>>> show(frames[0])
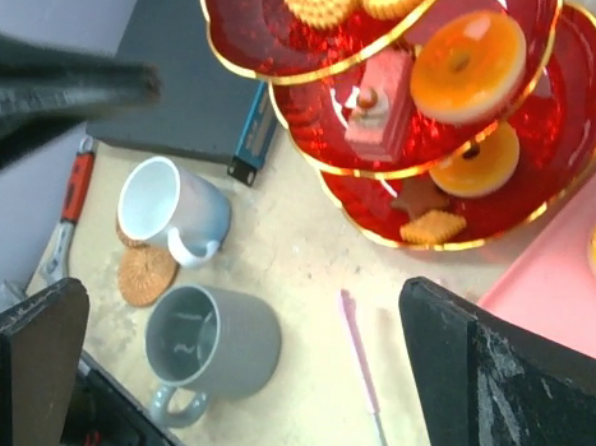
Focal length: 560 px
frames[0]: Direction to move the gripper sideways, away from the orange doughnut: left.
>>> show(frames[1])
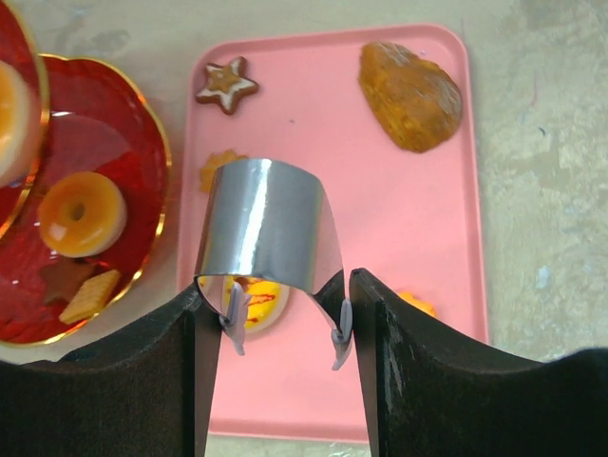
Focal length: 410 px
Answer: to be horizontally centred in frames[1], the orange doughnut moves right.
